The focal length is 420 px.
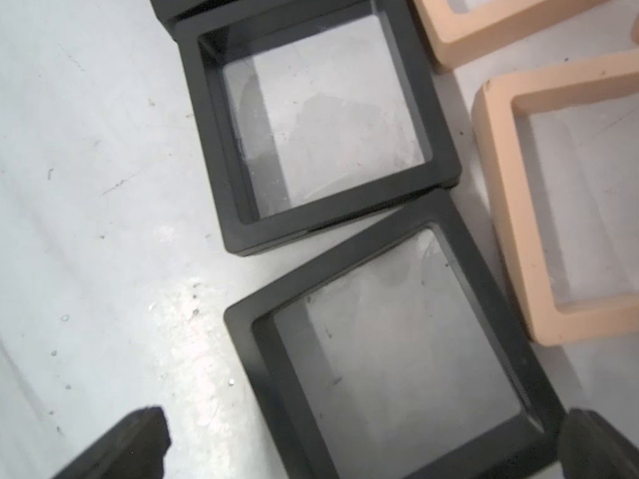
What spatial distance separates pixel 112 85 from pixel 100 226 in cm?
4.6

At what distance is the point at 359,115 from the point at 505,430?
98 mm

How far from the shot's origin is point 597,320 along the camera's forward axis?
105 millimetres

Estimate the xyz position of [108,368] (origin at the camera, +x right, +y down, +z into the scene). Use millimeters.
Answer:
(-65, 37, 143)

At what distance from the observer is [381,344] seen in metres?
0.129

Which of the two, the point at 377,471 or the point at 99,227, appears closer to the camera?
the point at 377,471

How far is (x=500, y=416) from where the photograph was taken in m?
0.121

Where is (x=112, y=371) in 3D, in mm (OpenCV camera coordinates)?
(-64, 37, 143)

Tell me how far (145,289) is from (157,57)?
0.074m

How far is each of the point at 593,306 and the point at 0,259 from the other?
186 mm

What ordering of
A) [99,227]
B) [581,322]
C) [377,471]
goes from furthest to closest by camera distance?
1. [99,227]
2. [377,471]
3. [581,322]

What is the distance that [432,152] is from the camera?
113mm

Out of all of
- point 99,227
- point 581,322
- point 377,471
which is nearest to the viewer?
point 581,322

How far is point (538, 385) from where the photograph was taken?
4.19 inches

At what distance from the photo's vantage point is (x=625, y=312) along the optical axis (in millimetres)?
103

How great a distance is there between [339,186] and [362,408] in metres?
0.063

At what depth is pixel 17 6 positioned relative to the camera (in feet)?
0.523

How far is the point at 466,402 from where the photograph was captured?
0.123 meters

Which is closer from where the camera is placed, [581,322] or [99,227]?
[581,322]

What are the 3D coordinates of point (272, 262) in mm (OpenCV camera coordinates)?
(-14, 6, 136)

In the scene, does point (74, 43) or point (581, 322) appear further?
point (74, 43)

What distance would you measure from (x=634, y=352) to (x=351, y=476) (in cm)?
8.9

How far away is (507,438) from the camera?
114 mm
